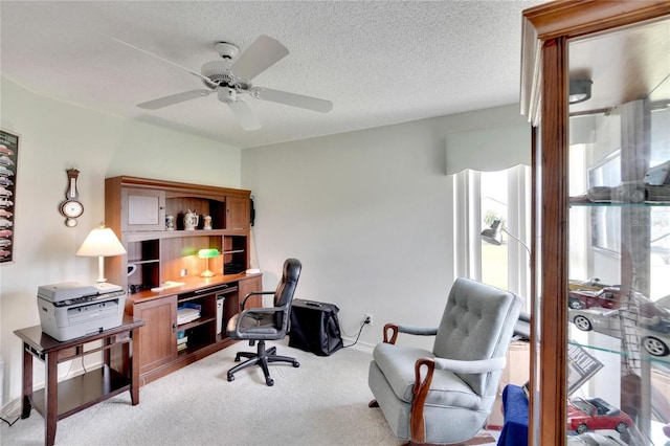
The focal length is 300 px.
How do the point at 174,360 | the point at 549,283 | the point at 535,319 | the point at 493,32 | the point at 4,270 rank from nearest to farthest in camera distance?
the point at 549,283
the point at 535,319
the point at 493,32
the point at 4,270
the point at 174,360

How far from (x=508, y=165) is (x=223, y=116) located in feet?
8.57

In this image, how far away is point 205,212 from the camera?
3648 millimetres

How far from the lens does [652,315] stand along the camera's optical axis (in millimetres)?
884

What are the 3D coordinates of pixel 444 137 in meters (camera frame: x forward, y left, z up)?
(2.83, -1.04, 0.81)

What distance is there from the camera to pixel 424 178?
2936mm

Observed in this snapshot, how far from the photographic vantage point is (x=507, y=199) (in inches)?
103

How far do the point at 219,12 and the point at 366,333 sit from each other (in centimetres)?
301

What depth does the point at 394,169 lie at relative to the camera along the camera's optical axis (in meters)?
3.09

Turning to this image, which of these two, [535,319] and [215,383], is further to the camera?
[215,383]

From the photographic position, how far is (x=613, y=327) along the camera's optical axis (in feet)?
3.00

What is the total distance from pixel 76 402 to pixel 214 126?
102 inches

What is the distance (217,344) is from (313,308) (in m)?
1.10

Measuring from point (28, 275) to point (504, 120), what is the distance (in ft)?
13.3

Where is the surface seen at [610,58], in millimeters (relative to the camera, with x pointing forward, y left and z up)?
(845, -781, 467)

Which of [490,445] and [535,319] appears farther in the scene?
[490,445]

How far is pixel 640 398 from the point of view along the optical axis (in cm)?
94

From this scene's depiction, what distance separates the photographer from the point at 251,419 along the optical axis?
2.10m

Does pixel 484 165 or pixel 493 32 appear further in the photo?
pixel 484 165

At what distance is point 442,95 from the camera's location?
2383 mm

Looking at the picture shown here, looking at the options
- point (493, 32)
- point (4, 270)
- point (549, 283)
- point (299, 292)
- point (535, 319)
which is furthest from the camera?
point (299, 292)

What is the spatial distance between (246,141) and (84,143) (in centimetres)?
166

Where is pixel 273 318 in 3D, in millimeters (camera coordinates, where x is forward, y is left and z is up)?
(2875, 590, -923)
